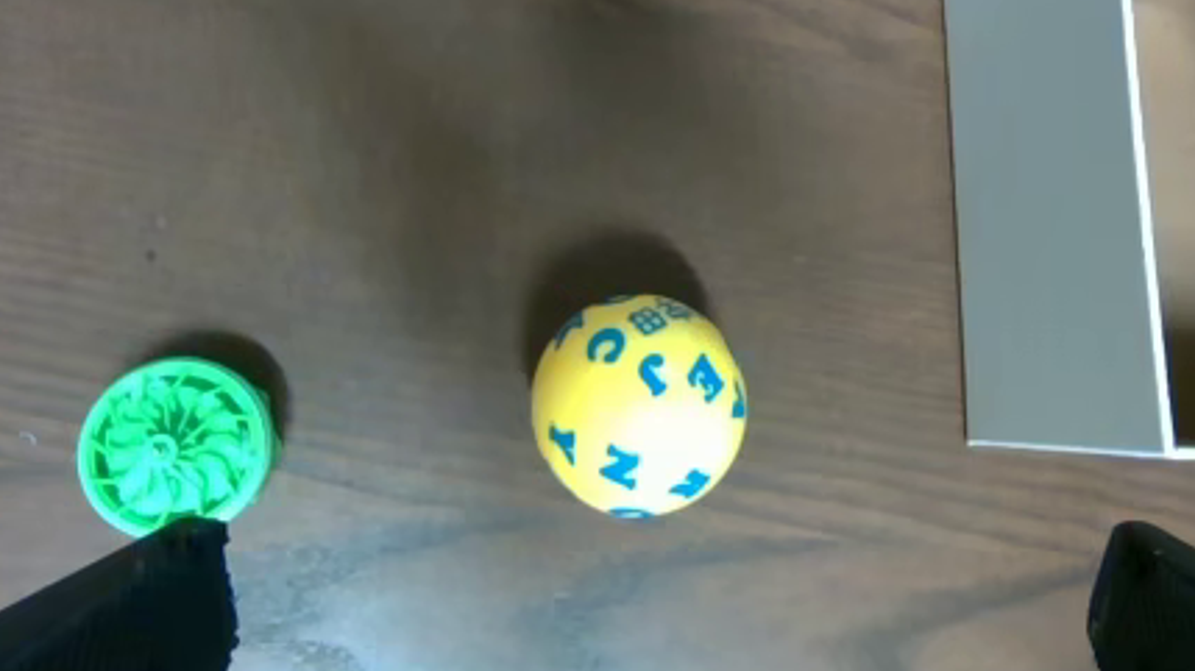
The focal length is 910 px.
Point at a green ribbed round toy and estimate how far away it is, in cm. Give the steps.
Position in the image: (176, 449)
Edges: (76, 462), (270, 425)
Apparent size = √((270 − 76)² + (462 − 425)²) = 197 px
Physical size ≈ 5.3 cm
Depth = focal length × physical size / apparent size = 910 × 5.3 / 197 = 24.5 cm
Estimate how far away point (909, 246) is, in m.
0.343
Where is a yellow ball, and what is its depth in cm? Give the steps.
Position in the image: (639, 399)
Edges: (639, 296), (639, 516)
Apparent size = 516 − 296 = 220 px
Physical size ≈ 6.3 cm
Depth = focal length × physical size / apparent size = 910 × 6.3 / 220 = 26.1 cm
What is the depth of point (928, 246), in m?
0.345
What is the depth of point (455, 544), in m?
0.293
